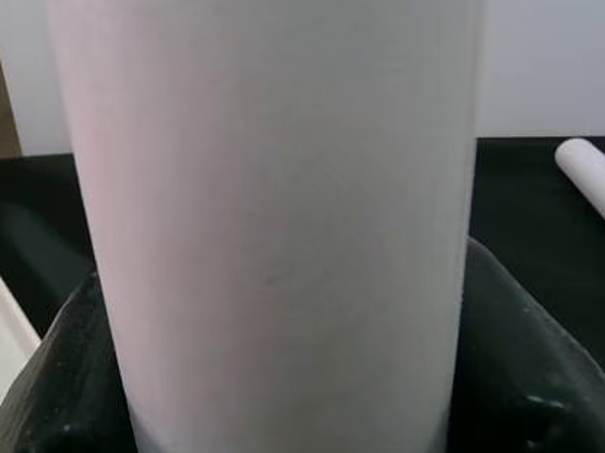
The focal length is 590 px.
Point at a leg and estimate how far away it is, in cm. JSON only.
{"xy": [264, 153], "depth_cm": 5.0}
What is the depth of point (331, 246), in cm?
5.1
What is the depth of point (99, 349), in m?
0.063
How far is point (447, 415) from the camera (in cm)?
6.0
